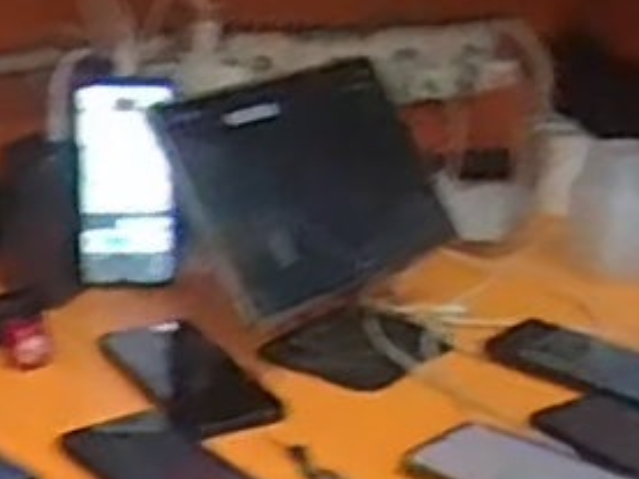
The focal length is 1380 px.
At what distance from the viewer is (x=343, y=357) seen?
3.358ft

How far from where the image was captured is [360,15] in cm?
143.0

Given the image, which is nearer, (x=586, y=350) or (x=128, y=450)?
(x=128, y=450)

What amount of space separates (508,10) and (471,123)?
0.13 m

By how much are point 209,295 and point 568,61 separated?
650 millimetres

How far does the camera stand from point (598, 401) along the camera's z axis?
929 mm

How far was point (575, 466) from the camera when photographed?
854mm

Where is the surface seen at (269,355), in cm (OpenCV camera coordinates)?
(-3.7, 8.7, 103.0)

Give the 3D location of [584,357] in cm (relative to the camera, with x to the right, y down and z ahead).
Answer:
(19.3, 8.6, 101.2)

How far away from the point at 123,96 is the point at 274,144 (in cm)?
16.5

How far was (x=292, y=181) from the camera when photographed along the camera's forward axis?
1216mm

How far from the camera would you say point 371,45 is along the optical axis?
57.20 inches

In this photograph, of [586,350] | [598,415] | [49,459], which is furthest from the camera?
[586,350]

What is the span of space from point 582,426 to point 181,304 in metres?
0.33

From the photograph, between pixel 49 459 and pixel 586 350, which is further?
pixel 586 350

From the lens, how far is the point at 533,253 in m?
1.14

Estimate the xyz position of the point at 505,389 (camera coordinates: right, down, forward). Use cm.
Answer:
(12.8, 10.3, 95.0)

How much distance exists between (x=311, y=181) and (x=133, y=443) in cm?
40.7

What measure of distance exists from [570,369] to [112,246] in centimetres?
38.6

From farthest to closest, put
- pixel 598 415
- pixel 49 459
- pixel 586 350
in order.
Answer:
pixel 586 350, pixel 598 415, pixel 49 459

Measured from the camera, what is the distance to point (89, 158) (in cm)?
113.3

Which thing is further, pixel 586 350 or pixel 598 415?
pixel 586 350

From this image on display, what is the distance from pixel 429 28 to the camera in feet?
4.60
